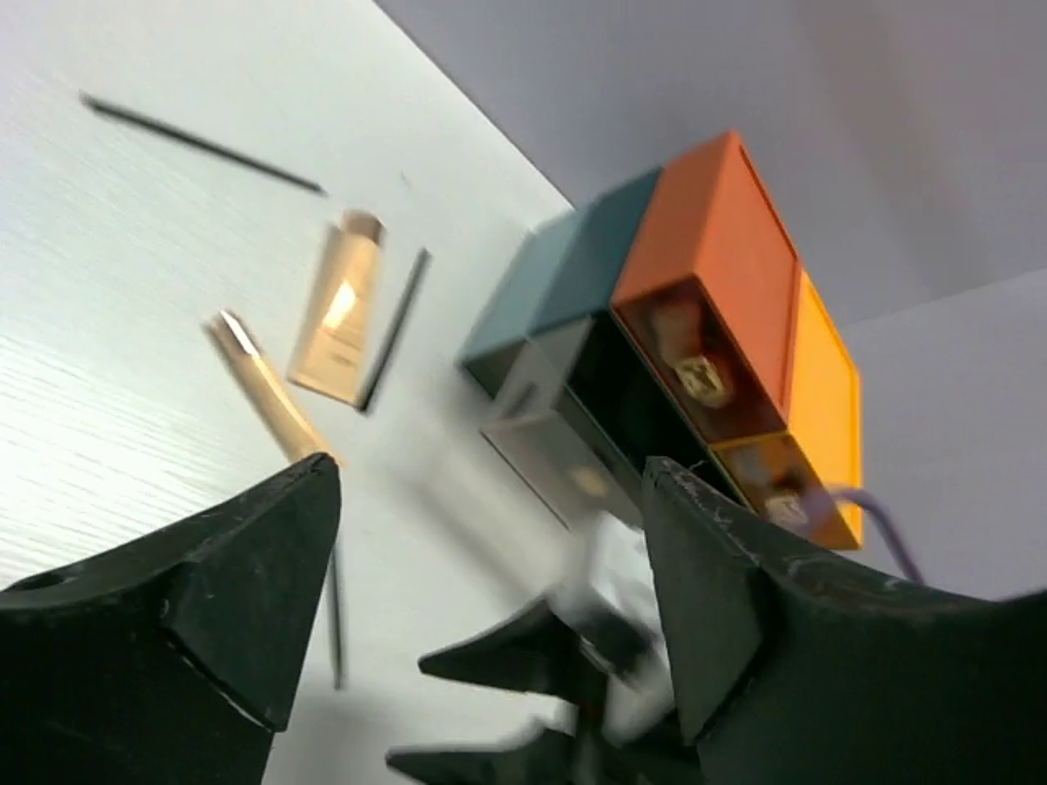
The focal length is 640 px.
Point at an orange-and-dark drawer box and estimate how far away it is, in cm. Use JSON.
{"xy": [707, 293], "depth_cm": 44.1}
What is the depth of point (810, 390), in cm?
57.0
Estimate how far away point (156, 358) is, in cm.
38.3
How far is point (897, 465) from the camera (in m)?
0.81
